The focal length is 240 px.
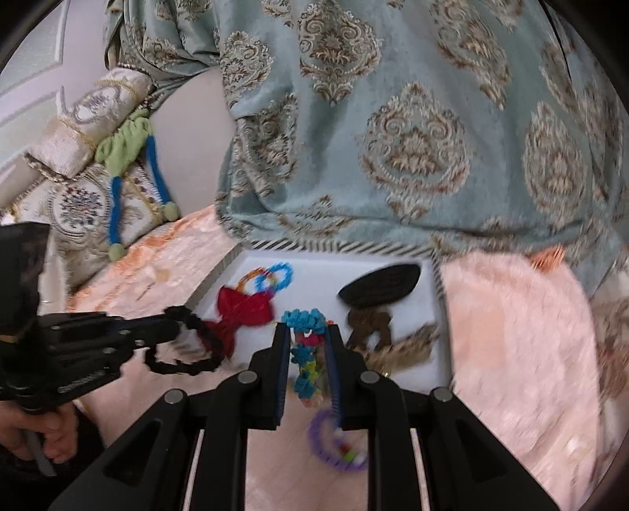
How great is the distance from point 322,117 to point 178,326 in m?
0.43

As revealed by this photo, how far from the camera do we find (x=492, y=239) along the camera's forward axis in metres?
0.31

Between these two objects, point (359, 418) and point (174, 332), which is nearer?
point (359, 418)

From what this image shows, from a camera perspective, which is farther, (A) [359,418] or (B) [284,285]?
(B) [284,285]

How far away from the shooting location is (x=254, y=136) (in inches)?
18.55

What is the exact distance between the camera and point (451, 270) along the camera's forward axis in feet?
1.06

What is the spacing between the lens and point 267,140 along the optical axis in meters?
0.49

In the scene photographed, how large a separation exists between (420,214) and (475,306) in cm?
19.0

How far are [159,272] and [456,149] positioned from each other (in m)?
0.64

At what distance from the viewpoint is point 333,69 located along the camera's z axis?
13.66 inches

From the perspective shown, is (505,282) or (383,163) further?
(383,163)

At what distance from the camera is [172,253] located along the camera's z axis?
51.8 centimetres

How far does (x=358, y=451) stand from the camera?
16.0cm

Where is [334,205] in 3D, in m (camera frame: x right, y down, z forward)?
(0.059, -0.123, 0.455)

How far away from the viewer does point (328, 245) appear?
37.8 centimetres

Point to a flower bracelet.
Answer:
(305, 346)

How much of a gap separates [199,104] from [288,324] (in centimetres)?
78.9

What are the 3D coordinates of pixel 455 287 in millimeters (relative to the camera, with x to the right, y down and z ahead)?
(217, 28, 294)
